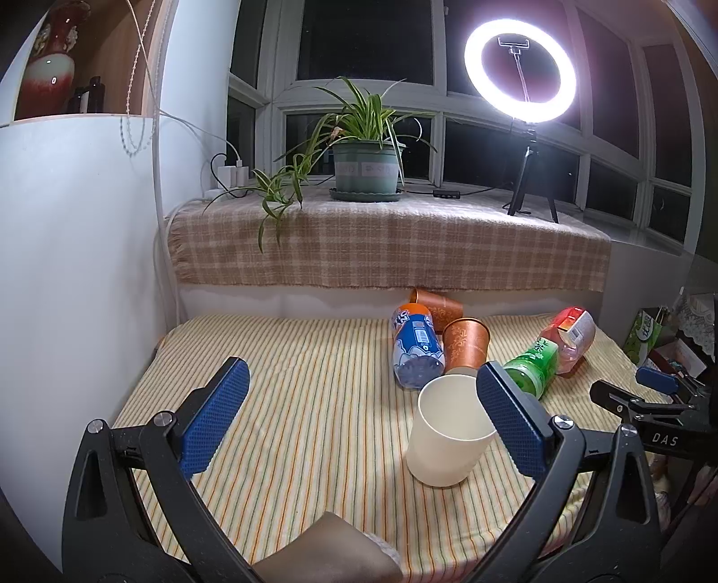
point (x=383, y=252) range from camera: 44.0 cm
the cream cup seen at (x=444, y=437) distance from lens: 17.0 cm
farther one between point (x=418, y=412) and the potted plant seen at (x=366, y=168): the potted plant seen at (x=366, y=168)
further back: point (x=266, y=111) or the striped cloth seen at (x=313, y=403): point (x=266, y=111)
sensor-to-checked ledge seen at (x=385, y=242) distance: 43.3 cm
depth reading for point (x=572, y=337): 30.5 cm
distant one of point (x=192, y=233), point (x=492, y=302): point (x=492, y=302)
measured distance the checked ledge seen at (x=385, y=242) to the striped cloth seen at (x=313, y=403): 26.3 cm
